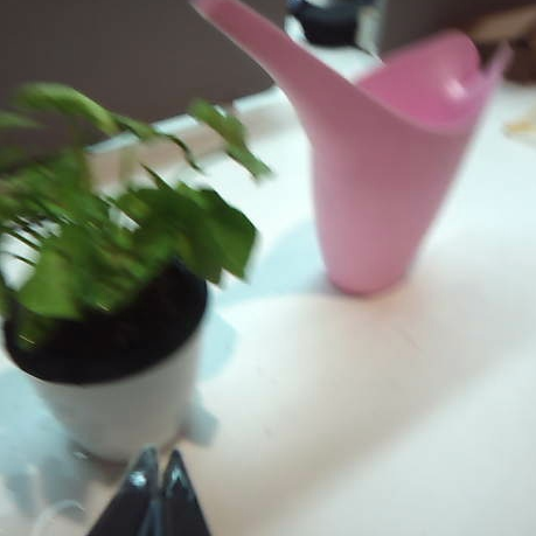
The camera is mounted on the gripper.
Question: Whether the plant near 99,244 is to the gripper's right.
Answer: No.

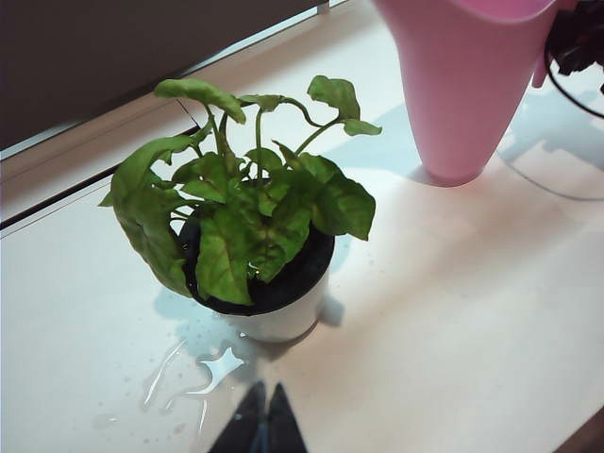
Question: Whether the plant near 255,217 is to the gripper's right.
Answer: No.

